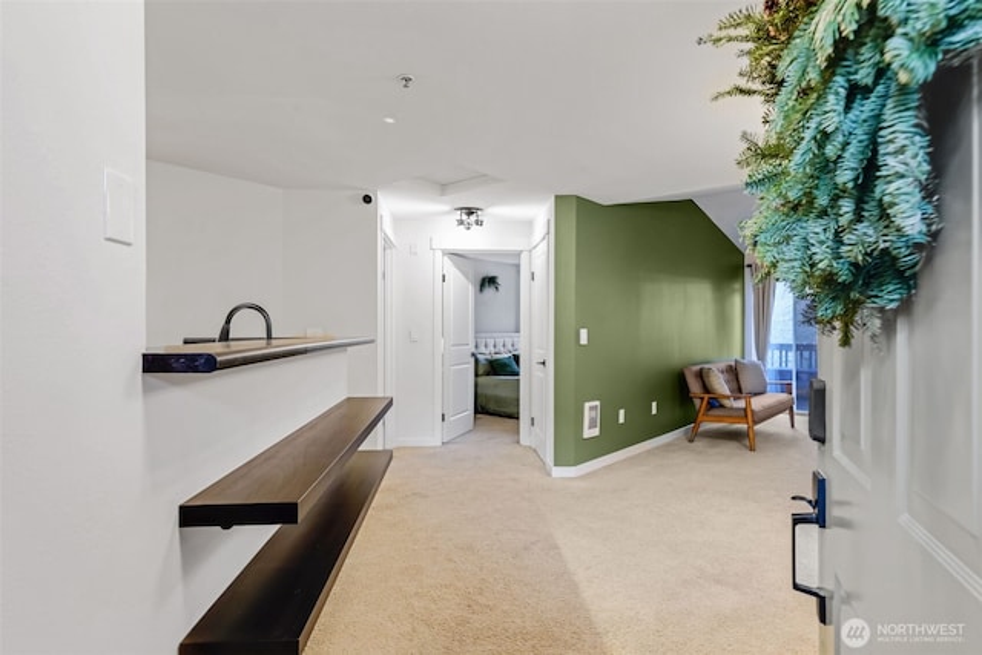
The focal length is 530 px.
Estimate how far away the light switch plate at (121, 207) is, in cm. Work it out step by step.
Edge pixels: (119, 173), (119, 243)
True span ≈ 10.3 cm
Span in pixels = 243 − 173 = 70 px
Depth = focal length × true span / span in pixels = 530 × 10.3 / 70 = 78.0 cm
